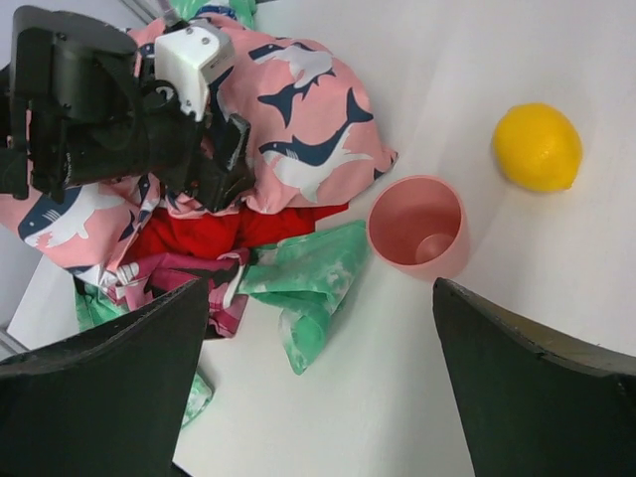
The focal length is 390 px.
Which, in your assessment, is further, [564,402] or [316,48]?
[316,48]

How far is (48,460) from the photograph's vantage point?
0.067 meters

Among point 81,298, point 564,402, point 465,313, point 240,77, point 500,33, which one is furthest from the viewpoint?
point 81,298

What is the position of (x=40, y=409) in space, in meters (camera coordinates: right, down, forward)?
(-0.045, 0.027, 0.061)

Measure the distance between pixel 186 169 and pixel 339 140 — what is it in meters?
0.150

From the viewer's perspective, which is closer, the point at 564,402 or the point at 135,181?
the point at 564,402

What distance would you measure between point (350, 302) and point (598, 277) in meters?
0.229

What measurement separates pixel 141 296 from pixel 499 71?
1.529 ft

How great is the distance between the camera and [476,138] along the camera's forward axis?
16.37 inches

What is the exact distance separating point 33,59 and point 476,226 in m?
0.377

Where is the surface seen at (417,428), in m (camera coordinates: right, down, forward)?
(0.087, 0.172, 0.353)

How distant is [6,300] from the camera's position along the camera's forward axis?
73.6cm

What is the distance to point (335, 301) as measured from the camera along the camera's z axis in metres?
0.329

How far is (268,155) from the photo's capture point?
40.6 cm

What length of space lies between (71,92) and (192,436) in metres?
0.395

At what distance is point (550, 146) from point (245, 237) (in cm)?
32.0

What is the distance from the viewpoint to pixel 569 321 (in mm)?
325

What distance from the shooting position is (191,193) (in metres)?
0.374

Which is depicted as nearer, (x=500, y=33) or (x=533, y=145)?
(x=533, y=145)

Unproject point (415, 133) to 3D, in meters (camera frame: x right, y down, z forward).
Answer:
(0.109, -0.125, 0.453)

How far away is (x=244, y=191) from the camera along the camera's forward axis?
1.358 ft

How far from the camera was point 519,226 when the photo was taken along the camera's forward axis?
1.207ft

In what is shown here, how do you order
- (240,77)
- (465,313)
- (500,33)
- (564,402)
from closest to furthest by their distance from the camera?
(564,402)
(465,313)
(240,77)
(500,33)
